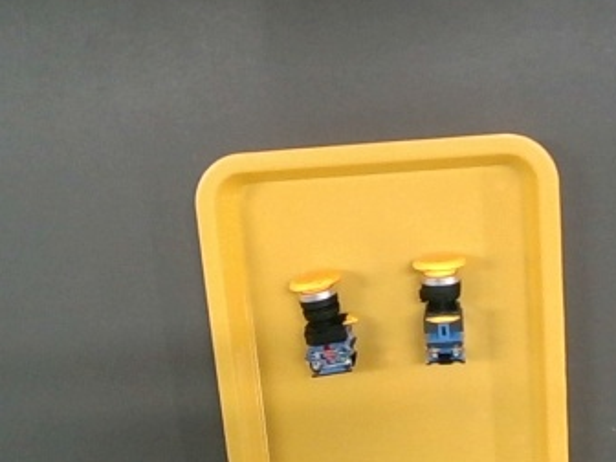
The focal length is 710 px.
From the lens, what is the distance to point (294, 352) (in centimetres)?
57.2

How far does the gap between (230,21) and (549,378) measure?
357 mm

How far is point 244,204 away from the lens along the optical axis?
56.2 centimetres

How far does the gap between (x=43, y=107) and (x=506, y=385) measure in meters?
0.427

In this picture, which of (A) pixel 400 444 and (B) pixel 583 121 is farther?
(A) pixel 400 444

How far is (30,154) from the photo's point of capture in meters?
0.597

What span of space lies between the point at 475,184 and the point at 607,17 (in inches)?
5.89

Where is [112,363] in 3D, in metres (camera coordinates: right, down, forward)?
(-0.162, 0.112, 0.609)

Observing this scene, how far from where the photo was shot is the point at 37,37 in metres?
0.581

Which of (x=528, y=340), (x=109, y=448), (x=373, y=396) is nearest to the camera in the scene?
(x=528, y=340)

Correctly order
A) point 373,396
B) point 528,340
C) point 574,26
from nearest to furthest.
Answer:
point 574,26, point 528,340, point 373,396

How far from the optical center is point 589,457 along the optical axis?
535 mm

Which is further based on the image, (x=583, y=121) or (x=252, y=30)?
(x=252, y=30)

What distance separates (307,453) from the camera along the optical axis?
1.911 ft

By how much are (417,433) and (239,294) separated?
181 mm

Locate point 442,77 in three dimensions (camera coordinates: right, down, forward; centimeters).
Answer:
(10.0, -11.2, 51.8)

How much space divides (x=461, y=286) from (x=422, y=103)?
141 millimetres

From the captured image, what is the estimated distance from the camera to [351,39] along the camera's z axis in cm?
52.9

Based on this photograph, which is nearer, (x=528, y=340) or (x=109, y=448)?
(x=528, y=340)

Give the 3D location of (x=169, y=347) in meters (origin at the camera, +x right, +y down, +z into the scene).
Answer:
(-0.113, 0.097, 0.596)

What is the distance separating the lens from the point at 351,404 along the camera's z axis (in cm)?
56.9

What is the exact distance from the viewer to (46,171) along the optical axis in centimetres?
59.6

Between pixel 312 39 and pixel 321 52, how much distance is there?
0.038 feet
